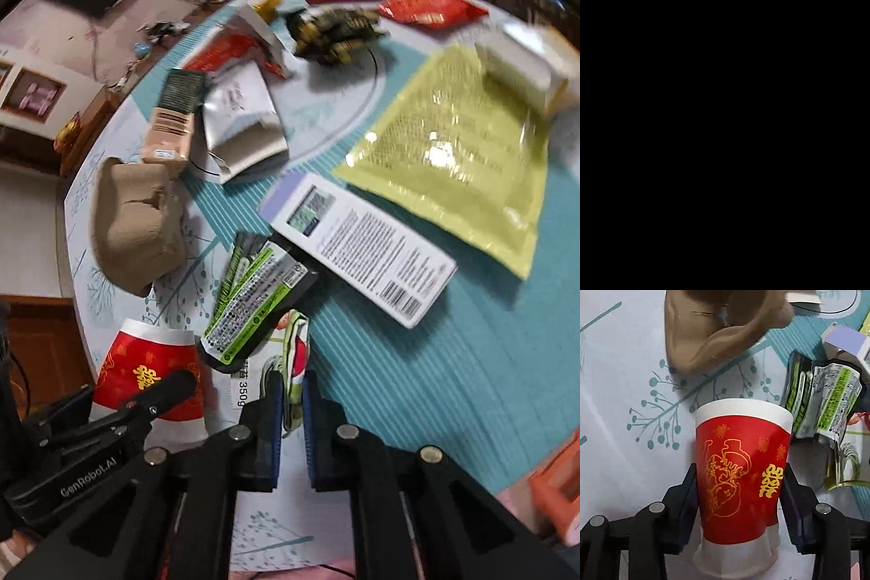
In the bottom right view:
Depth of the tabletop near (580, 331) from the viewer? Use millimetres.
Close to 121 millimetres.

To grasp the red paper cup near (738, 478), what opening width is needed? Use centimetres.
About 3.9 centimetres across.

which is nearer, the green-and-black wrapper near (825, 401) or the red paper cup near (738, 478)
Pretty sure it's the red paper cup.

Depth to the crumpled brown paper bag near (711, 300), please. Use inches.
Its depth is about 5.4 inches.

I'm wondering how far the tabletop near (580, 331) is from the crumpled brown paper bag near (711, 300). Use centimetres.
Somewhere around 11.0 centimetres.

